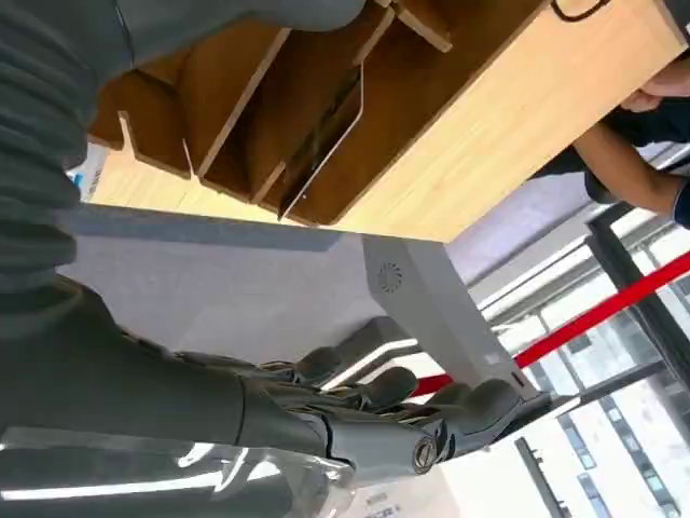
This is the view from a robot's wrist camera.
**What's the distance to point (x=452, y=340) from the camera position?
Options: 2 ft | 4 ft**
4 ft

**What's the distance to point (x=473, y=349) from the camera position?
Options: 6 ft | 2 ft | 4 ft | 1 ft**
4 ft

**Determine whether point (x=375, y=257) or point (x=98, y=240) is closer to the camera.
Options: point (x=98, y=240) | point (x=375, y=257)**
point (x=375, y=257)

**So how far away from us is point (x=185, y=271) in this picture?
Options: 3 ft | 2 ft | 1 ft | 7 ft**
7 ft

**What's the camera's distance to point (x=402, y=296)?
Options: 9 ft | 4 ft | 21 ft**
4 ft

